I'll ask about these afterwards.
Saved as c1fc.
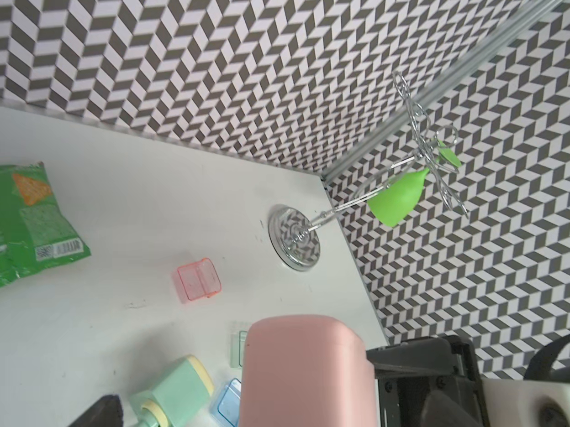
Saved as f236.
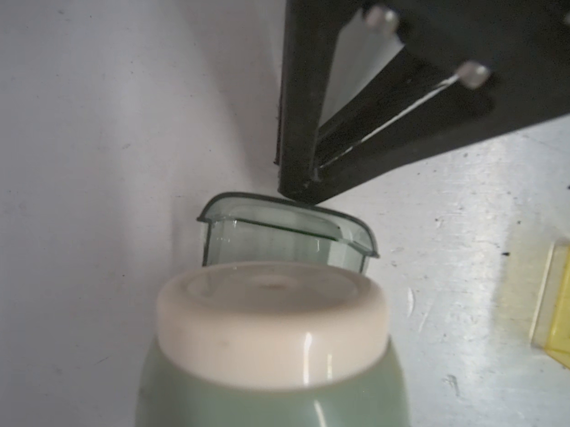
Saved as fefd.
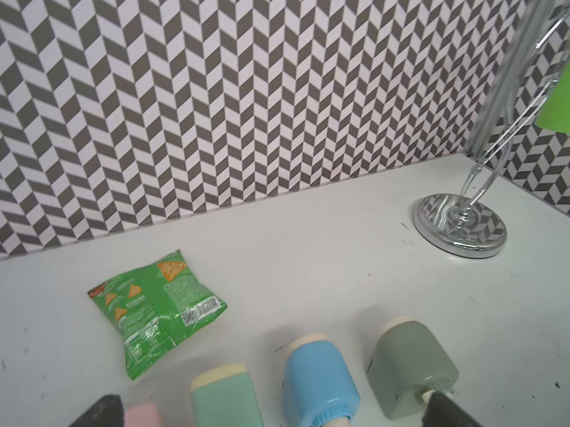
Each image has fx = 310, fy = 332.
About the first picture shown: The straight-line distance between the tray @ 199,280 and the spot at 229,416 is 19.9cm.
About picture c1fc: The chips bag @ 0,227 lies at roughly 31.1cm from the camera.
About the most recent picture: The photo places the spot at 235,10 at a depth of 42.7cm.
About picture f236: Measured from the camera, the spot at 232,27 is 12.6cm away.
